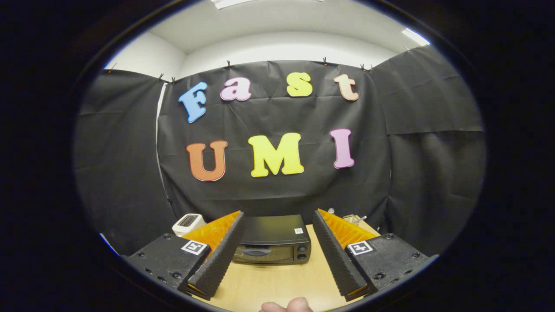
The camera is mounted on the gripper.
[request] hey which is further back, the small white appliance seen at 188,223 or the spot at pixel 191,111
[reply] The spot at pixel 191,111
[request] The spot at pixel 191,111 and the small white appliance seen at 188,223: distance?
[reply] Roughly 0.897 m
[request] At what distance from the camera does the spot at pixel 219,137 appear?
[reply] Roughly 0.873 m
[request] In this picture, how far from the camera is the spot at pixel 359,114?
[reply] Roughly 0.886 m
